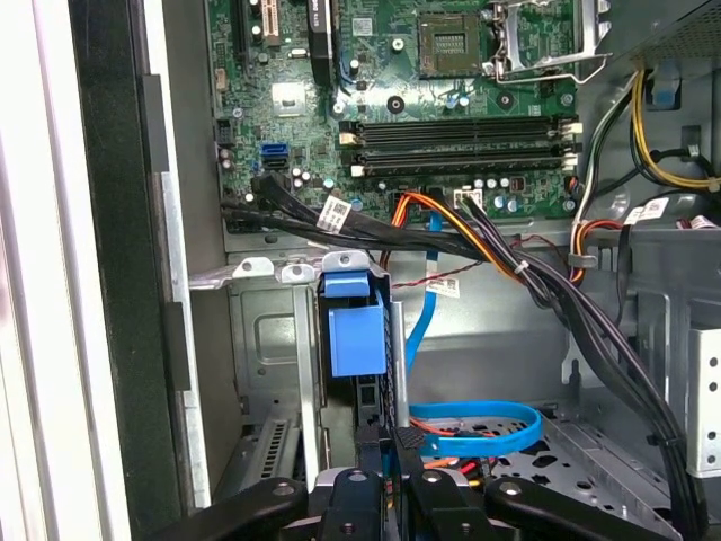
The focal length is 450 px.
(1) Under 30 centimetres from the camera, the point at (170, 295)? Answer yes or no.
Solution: yes
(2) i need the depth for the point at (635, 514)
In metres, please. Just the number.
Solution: 0.218
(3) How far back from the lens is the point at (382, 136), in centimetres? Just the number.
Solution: 29.7
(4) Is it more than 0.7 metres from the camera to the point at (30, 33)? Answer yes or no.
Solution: no
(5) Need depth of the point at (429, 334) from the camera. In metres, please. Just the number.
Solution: 0.335
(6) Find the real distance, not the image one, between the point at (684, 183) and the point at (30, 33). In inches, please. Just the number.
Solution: 17.4
